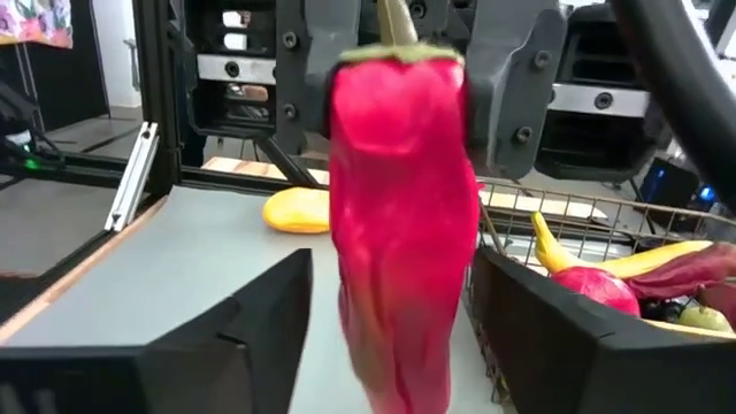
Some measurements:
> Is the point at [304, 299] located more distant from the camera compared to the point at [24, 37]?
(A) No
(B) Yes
(A)
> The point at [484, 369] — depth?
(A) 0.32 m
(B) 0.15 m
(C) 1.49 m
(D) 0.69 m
(A)
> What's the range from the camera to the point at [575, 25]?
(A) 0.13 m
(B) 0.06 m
(A)
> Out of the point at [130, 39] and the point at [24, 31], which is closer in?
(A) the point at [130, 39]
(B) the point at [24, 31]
(B)
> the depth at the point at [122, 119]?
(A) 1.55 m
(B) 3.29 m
(B)
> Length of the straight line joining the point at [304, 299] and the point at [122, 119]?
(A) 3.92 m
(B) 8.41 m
(A)
